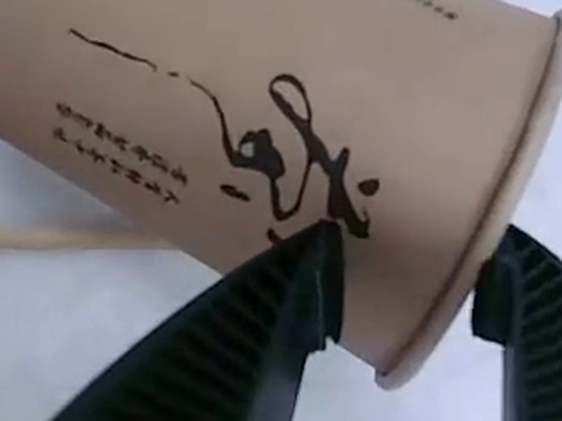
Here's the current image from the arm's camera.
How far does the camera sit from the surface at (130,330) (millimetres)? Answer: 196 millimetres.
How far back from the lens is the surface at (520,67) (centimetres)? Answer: Its depth is about 12.0 centimetres.
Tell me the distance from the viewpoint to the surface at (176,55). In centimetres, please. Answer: I'd estimate 13.4 centimetres.
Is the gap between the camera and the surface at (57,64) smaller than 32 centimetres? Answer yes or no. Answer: Yes.
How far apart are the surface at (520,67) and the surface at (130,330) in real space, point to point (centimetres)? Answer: roughly 11.6 centimetres
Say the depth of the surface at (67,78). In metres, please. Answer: That's 0.142 metres.
